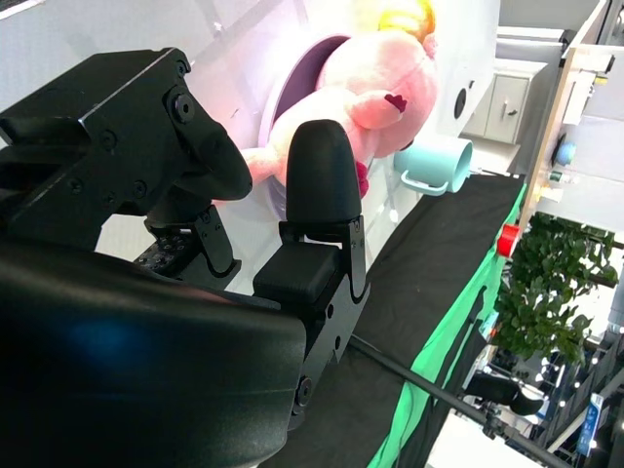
How far off is point (x=264, y=97) from whoever took this picture?
Answer:
About 13.2 in
How far is the pale blue mug located at (x=439, y=161) from where the picture was taken?
Answer:
About 20.6 in
Could you estimate how far the round purple plate located at (x=292, y=89) is from the camera?
Answer:
About 13.5 in
Next: depth of the striped orange pumpkin-shaped toy located at (x=406, y=15) minus depth of point (x=193, y=78).
Answer:
About 5.3 in
How far would I have to move to get from the soft pink plush doll located at (x=376, y=93) to the pale blue mug located at (x=439, y=161) in a straight line?
Answer:
About 11.1 in
From where this photo was taken, how far away is the white table located at (x=147, y=30)?
Answer:
About 9.1 in
Taking depth into account, what's the distance between the round purple plate located at (x=292, y=89) and the white table located at (x=147, y=30)?
Answer:
About 5.4 in
closer to camera: the soft pink plush doll located at (x=376, y=93) or point (x=262, y=39)?
Answer:
The soft pink plush doll located at (x=376, y=93)
